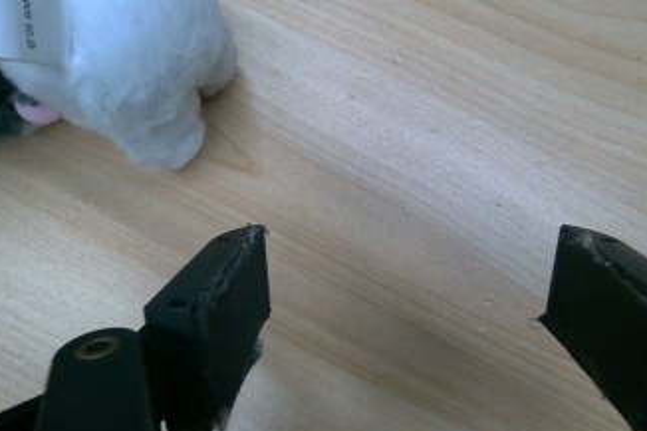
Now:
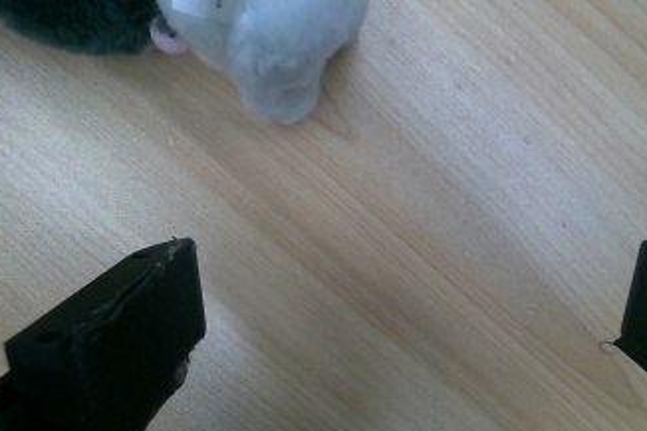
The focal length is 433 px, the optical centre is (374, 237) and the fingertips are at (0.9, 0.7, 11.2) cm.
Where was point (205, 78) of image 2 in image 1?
[98, 147]
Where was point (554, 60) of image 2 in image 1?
[441, 51]
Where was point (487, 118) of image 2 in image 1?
[388, 119]
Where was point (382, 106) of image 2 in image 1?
[279, 132]
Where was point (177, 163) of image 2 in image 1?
[83, 235]
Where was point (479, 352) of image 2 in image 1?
[443, 360]
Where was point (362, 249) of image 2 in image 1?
[289, 278]
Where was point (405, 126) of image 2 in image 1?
[307, 145]
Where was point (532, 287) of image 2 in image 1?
[482, 276]
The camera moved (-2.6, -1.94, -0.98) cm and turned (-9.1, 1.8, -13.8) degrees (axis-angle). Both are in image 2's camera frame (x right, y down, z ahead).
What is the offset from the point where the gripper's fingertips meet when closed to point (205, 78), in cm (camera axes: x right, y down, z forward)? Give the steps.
Match in image 1: (98, 147)
Lens distortion: small
Corrected for the turn = (98, 147) rotated by (9.1, -1.8, 13.8) degrees = (102, -2)
Disparity in x = 102 - 205 = -103 px
Pixels from centre = 102 - 374 = -272 px
Depth = (focal length * move right - pixels from centre * move ahead) / disparity = (433 * (-2.6) - (-272) * (-0.98)) / (-103) = (-1125.8 - 266.56) / (-103) = -1392.36 / (-103) = 13.5 cm
Right of the camera = (x - centre x) * depth / focal length = (205 - 374) * 13.5 / 433 = -5.3 cm
Down from the camera = (y - centre y) * depth / focal length = (78 - 237) * 13.5 / 433 = -5.0 cm
From the fingertips = (right, down, depth) - fingertips = (-5.3, -5.0, 13.5) - (0.9, 0.7, 11.2) = (-6.2, -5.7, 2.3) cm
Would closing now pinch that exact spot? no
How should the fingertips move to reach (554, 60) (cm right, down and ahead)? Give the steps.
Match in image 1: (441, 51)
Lens distortion: small
Corrected for the turn = (441, 51) rotated by (9.1, -1.8, 13.8) degrees = (486, -13)
Disparity in y = -13 - 60 = -73 px
Pixels from centre = -13 - 237 = -250 px
Depth = (focal length * move down - pixels from centre * move ahead) / disparity = (433 * (-1.94) - (-250) * (-0.98)) / (-73) = (-840.02 - 245) / (-73) = -1085.02 / (-73) = 14.9 cm
Right of the camera = (x - centre x) * depth / focal length = (554 - 374) * 14.9 / 433 = 6.2 cm
Down from the camera = (y - centre y) * depth / focal length = (60 - 237) * 14.9 / 433 = -6.1 cm
From the fingertips = (right, down, depth) - fingertips = (6.2, -6.1, 14.9) - (0.9, 0.7, 11.2) = (5.3, -6.8, 3.7) cm
Would closing now pinch that exact spot? no
